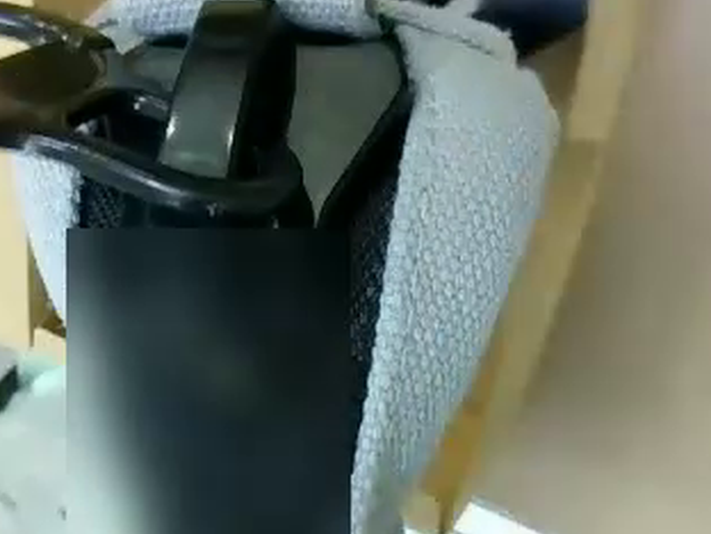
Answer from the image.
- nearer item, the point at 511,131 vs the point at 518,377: The point at 511,131
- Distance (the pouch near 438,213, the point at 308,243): 1.7 centimeters
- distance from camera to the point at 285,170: 8.2 centimeters
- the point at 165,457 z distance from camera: 7.5 centimeters
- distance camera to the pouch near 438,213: 8.7 centimeters
